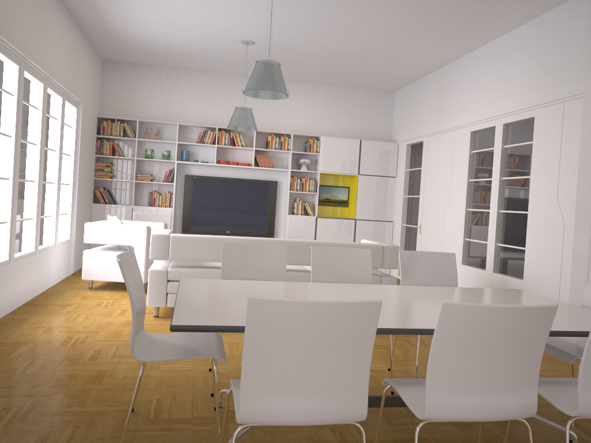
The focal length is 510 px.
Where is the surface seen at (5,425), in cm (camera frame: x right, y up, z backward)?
(-150, -111, -265)

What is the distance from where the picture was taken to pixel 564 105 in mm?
5248

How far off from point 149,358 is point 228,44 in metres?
5.94

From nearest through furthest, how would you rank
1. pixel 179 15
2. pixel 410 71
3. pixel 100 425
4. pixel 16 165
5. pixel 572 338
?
pixel 100 425 < pixel 572 338 < pixel 16 165 < pixel 179 15 < pixel 410 71

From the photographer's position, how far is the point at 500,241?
6.28 meters

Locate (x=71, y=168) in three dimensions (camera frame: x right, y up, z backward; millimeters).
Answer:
(-3155, 602, -7220)

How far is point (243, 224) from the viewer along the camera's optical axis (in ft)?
30.4

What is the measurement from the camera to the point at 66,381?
10.8 feet

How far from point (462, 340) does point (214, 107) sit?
26.3ft

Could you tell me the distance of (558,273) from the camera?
17.0 feet

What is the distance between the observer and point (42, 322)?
15.5 ft

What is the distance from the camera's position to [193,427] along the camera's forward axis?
277cm

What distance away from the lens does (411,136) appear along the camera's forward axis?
29.5 ft

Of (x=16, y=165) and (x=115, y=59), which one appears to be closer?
(x=16, y=165)

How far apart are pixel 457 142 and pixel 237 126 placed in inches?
125

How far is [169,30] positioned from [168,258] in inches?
140

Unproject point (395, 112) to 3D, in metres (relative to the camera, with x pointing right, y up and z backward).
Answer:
(1.91, 1.90, -9.84)

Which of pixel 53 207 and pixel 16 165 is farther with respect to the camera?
pixel 53 207

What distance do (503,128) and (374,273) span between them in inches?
96.3

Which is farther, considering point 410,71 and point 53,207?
point 410,71

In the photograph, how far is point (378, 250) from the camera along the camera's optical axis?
551 cm

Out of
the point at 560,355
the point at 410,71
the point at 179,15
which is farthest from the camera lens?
the point at 410,71

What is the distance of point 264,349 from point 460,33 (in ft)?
19.1
